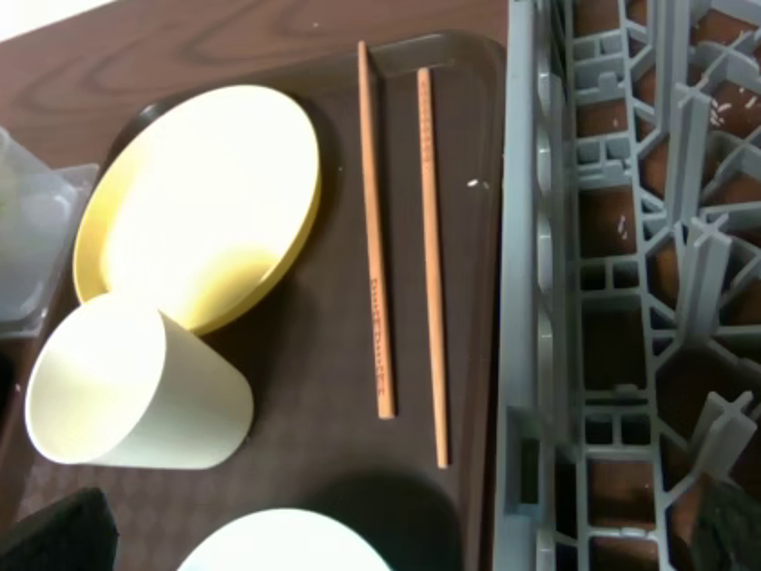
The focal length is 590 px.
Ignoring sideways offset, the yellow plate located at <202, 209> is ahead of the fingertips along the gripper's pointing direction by 31.2 centimetres.
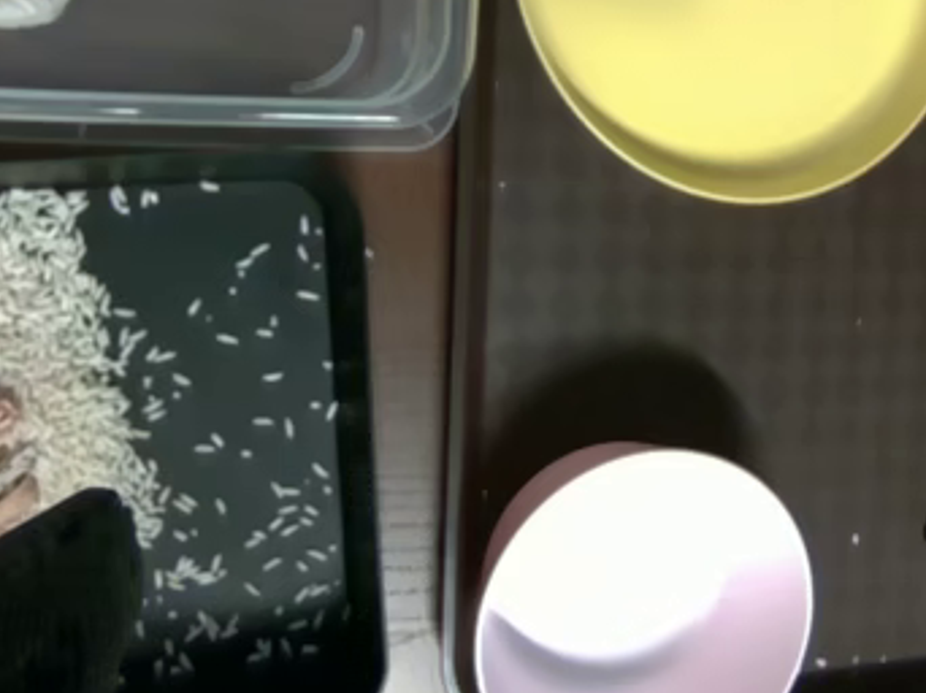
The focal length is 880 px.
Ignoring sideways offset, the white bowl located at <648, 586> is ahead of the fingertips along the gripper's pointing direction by 16.7 centimetres.
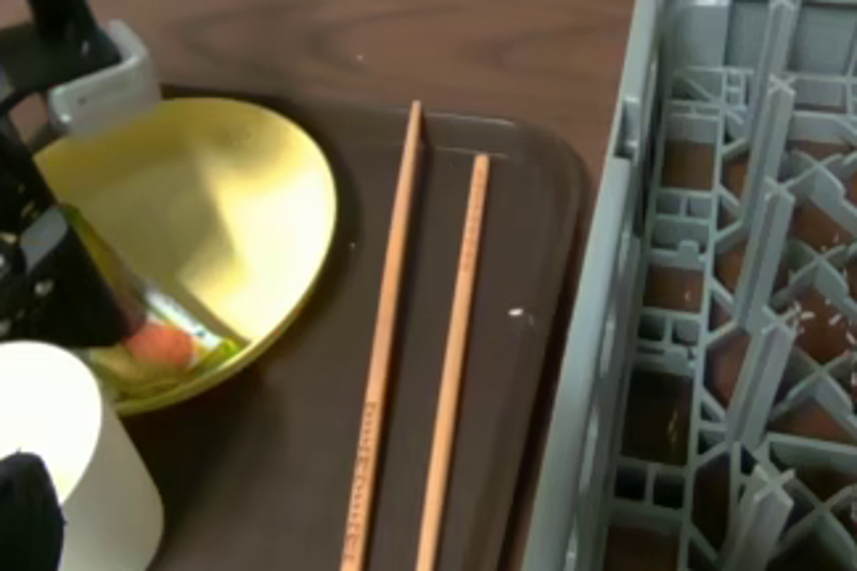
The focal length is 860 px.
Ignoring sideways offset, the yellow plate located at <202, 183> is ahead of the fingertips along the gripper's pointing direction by 33.6 centimetres.
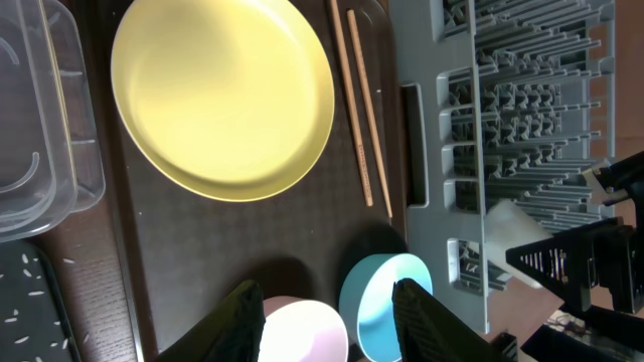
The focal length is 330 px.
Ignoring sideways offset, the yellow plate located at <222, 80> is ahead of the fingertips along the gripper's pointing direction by 21.4 centimetres.
